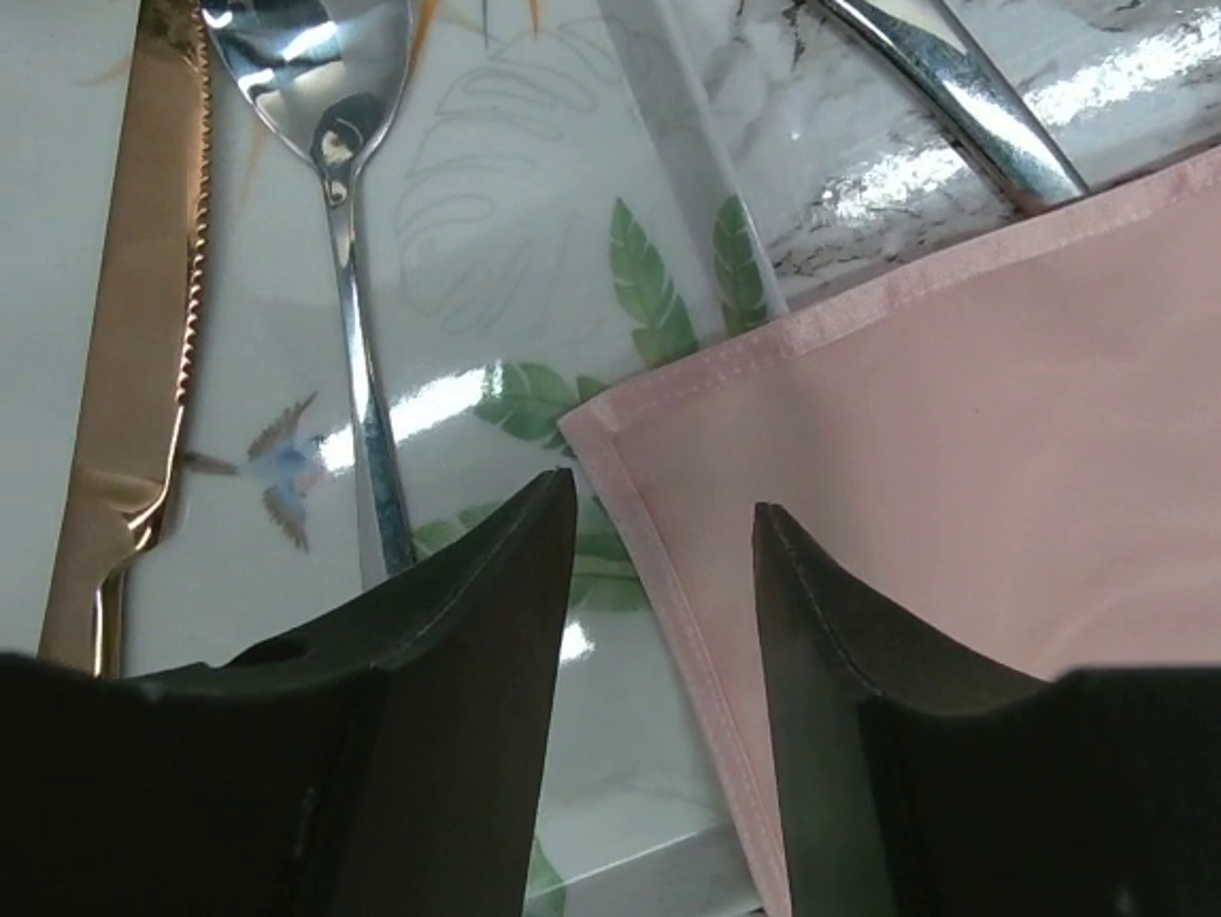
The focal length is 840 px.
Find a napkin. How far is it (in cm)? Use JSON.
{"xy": [1071, 432], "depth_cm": 18.8}
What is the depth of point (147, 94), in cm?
15.6
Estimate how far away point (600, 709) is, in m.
0.19
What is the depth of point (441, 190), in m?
0.17
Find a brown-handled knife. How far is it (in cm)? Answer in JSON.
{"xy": [139, 362], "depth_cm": 16.5}
